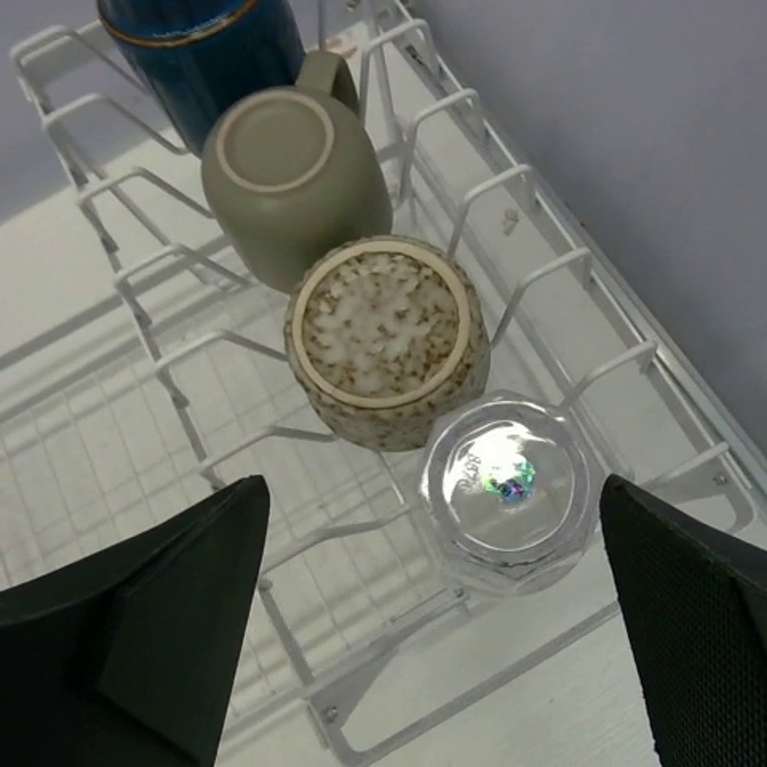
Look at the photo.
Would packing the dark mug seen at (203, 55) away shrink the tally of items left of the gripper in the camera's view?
yes

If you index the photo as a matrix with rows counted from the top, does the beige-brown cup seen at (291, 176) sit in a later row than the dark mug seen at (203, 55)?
yes

